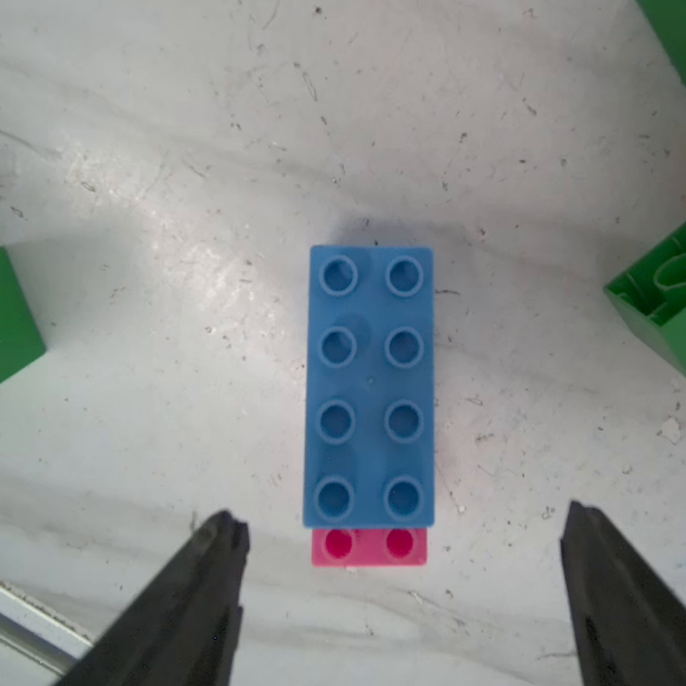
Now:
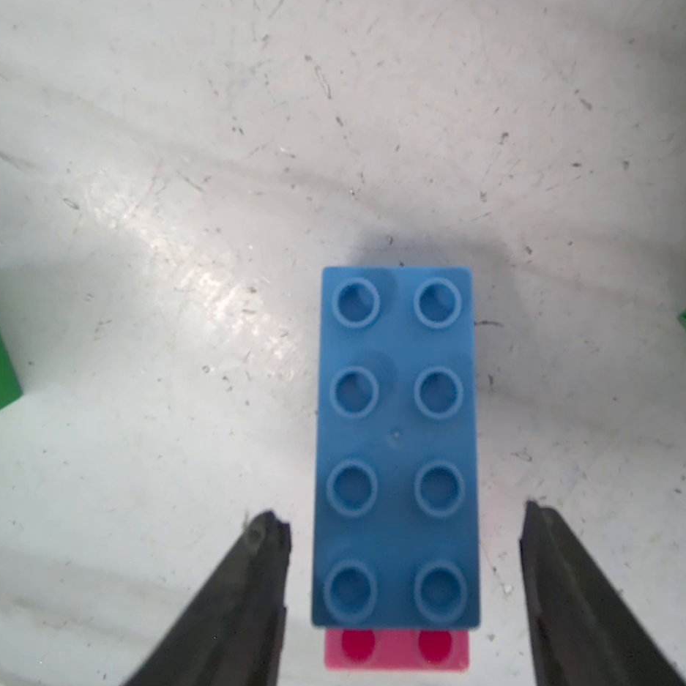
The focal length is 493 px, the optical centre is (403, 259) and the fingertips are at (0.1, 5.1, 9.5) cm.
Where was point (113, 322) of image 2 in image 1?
[127, 289]
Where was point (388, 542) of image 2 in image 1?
[363, 462]
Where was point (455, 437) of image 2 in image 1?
[417, 382]
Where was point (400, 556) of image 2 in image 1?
[372, 472]
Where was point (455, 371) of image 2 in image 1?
[418, 331]
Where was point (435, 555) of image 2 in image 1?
[400, 471]
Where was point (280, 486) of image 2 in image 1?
[272, 427]
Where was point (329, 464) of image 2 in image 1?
[316, 403]
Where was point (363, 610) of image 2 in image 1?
[343, 514]
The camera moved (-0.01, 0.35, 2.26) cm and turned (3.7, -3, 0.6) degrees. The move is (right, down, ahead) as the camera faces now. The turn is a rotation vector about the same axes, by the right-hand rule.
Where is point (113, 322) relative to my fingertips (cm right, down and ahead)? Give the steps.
In image 1: (127, 289)
Lens distortion: small
With the camera's turn undone = (127, 289) rotated by (-3.7, 3, -0.6) degrees = (159, 323)
Parallax in x = 159 - 113 = 46 px
Pixels from centre = 159 - 403 = -244 px
Depth = (focal length * move right - pixels from centre * move ahead) / parallax = (493 * (-0.01) - (-244) * 2.26) / 46 = (-4.93 - (-551.44)) / 46 = 546.51 / 46 = 11.9 cm
Right of the camera = (x - centre x) * depth / focal length = (113 - 403) * 11.9 / 493 = -7.0 cm
Down from the camera = (y - centre y) * depth / focal length = (322 - 259) * 11.9 / 493 = 1.5 cm
From the fingertips = (right, down, depth) - fingertips = (-7.0, 1.5, 11.9) - (0.1, 5.1, 9.5) = (-7.1, -3.6, 2.4) cm
Is that point where the fingertips would close? no
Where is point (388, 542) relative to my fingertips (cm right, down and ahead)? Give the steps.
In image 1: (363, 462)
Lens distortion: small
With the camera's turn undone = (363, 462) rotated by (-3.7, 3, -0.6) degrees = (390, 500)
Parallax in y = 500 - 542 = -42 px
Pixels from centre = 500 - 259 = 241 px
Depth = (focal length * move down - pixels from centre * move ahead) / parallax = (493 * 0.35 - 241 * 2.26) / (-42) = (172.55 - 544.66) / (-42) = -372.11 / (-42) = 8.9 cm
Right of the camera ~ -0.3 cm
Down from the camera ~ 4.7 cm
From the fingertips = (right, down, depth) - fingertips = (-0.3, 4.7, 8.9) - (0.1, 5.1, 9.5) = (-0.4, -0.4, -0.6) cm
Is that point where the fingertips would close? yes
